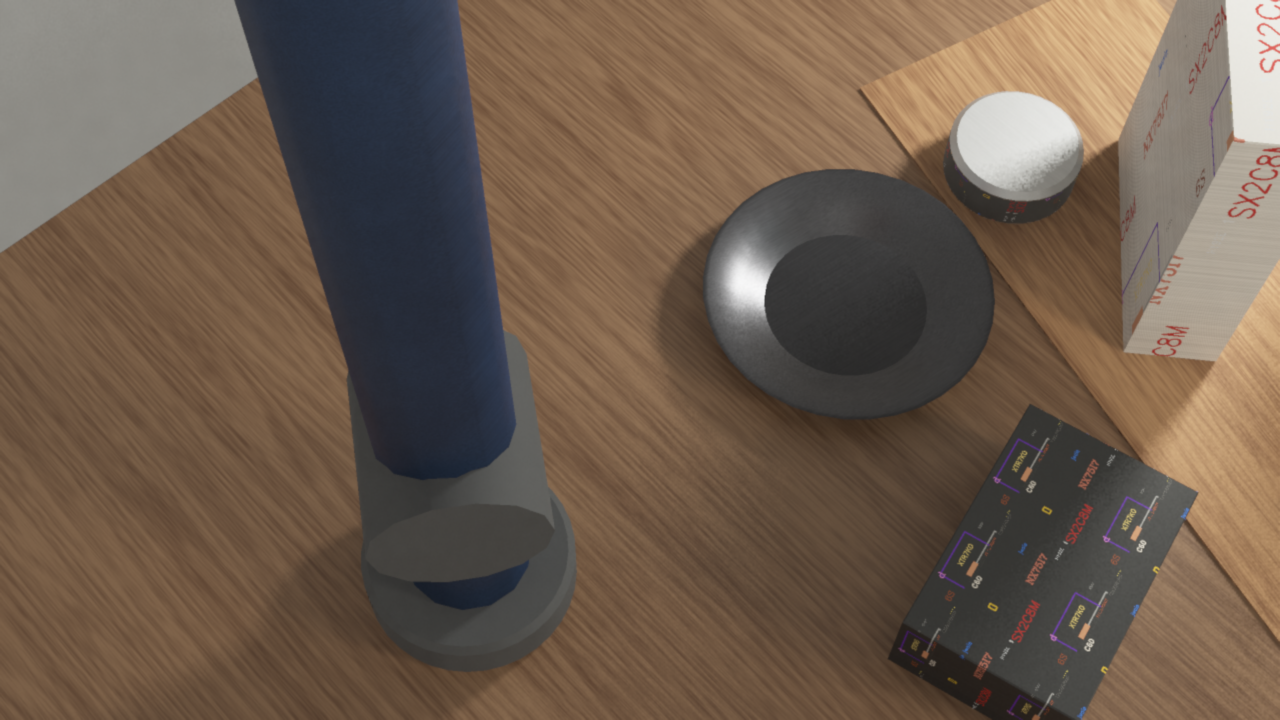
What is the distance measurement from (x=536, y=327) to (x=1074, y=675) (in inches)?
15.13

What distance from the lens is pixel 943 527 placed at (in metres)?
1.031

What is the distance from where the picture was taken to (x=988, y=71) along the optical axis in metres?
1.188

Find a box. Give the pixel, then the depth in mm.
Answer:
(1042,574), 953 mm

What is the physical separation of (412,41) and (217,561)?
1.777ft

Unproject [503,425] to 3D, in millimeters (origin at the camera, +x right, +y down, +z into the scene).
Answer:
(-63, 30, 814)

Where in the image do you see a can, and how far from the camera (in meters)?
(1013, 157), 1.112 meters

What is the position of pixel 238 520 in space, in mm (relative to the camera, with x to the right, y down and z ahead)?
(-234, 94, 1029)

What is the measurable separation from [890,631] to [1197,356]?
26.5 centimetres

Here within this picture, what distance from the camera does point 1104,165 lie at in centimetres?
115.2

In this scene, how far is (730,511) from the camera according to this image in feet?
3.395

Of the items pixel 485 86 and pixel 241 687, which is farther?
pixel 485 86

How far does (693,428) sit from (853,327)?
0.121 metres

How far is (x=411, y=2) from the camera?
538 mm

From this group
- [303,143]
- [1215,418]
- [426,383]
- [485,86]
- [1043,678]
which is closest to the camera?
[303,143]

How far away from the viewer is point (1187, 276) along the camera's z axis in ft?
3.292

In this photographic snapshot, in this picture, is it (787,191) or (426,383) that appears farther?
(787,191)

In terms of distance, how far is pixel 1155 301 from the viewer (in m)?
1.030

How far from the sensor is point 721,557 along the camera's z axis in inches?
40.20
